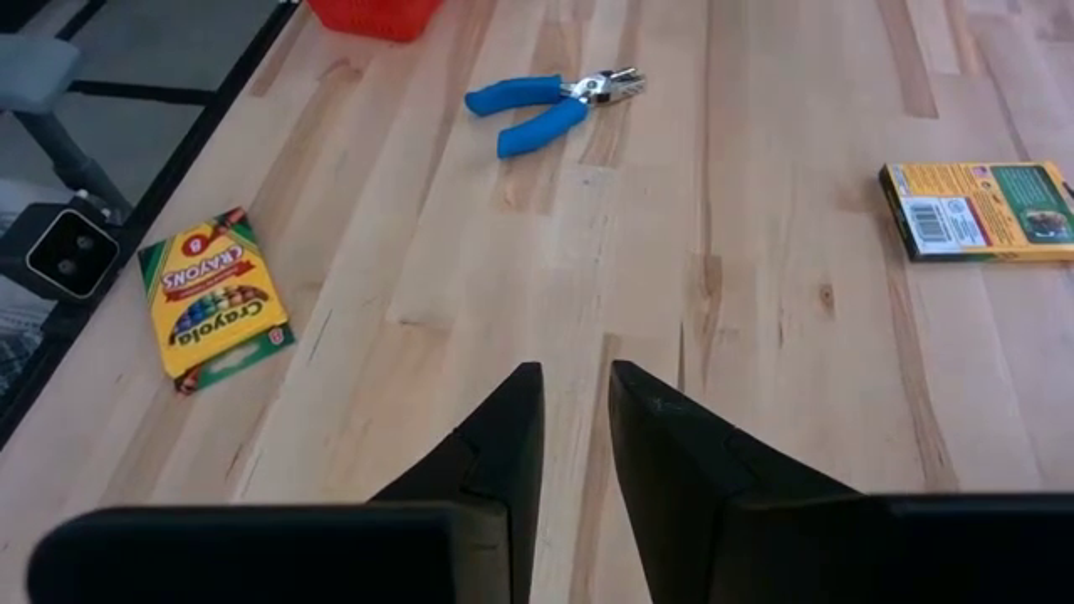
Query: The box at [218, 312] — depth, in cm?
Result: 32.9 cm
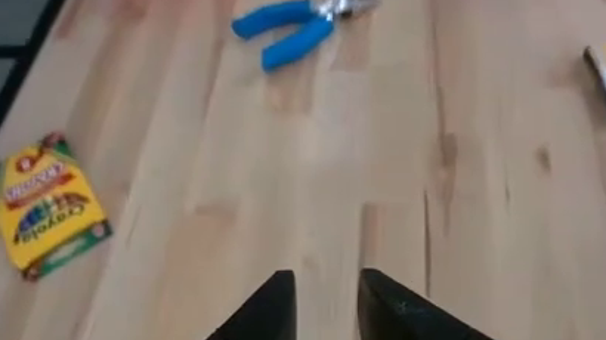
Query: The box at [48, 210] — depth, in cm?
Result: 36.3 cm
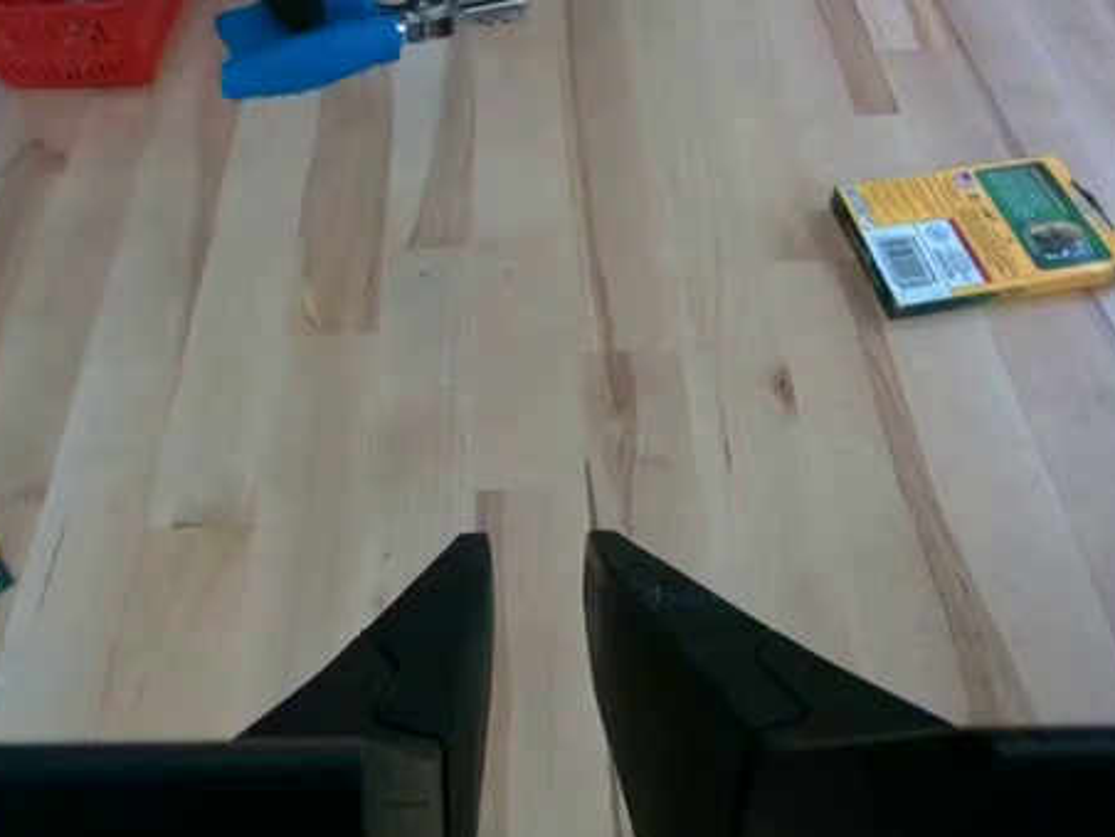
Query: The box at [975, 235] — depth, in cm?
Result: 35.8 cm
